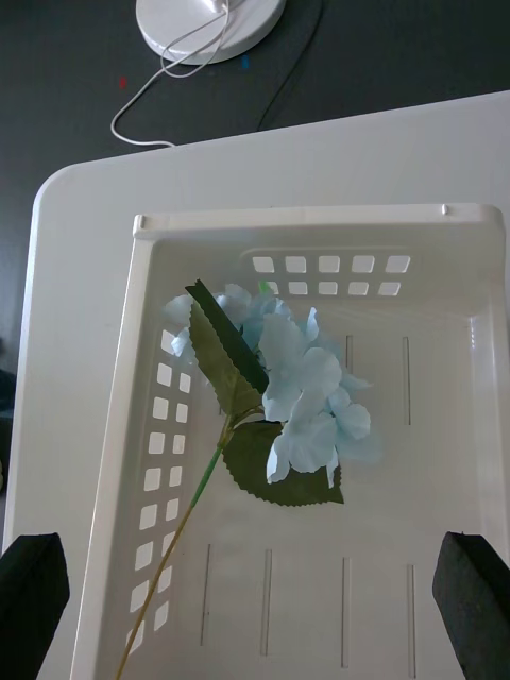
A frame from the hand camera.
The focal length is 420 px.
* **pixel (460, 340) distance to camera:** 35 cm.
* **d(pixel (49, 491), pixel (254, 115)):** 135 cm.
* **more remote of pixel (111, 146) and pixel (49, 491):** Pixel (111, 146).
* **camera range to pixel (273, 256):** 31 cm.
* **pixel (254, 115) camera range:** 137 cm.
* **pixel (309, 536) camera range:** 33 cm.
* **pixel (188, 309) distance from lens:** 31 cm.
